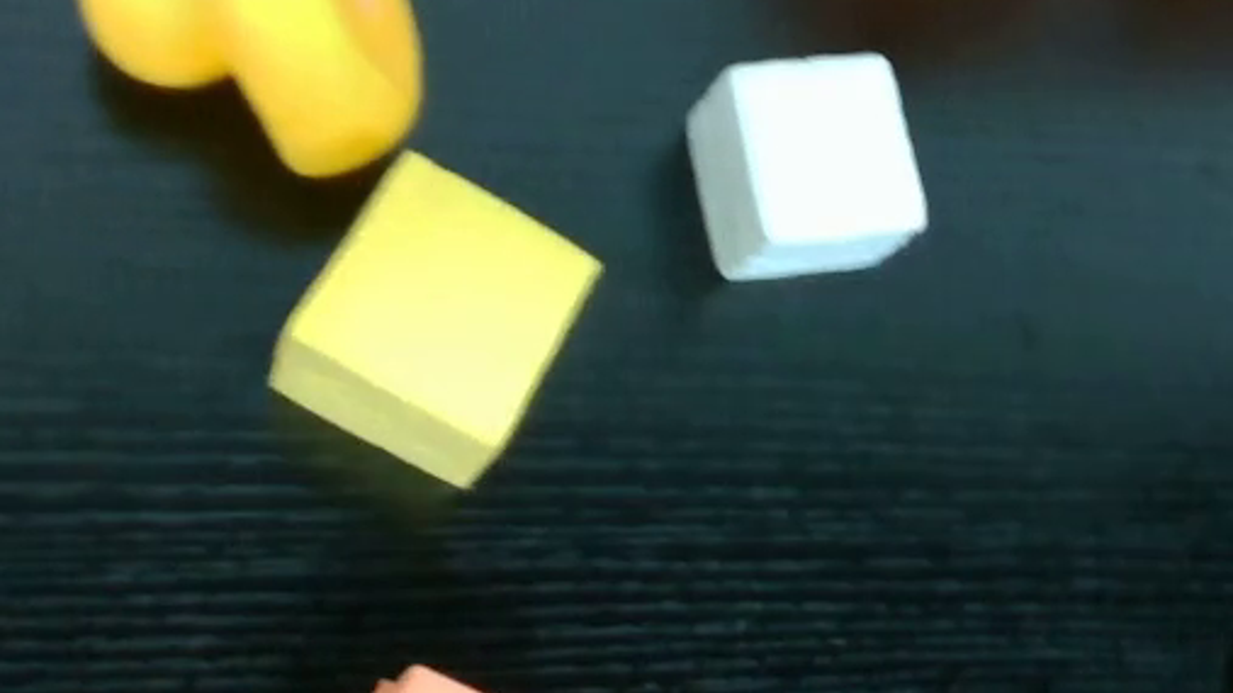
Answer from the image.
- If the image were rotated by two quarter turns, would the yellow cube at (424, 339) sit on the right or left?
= right
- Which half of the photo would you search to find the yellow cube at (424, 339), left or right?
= left
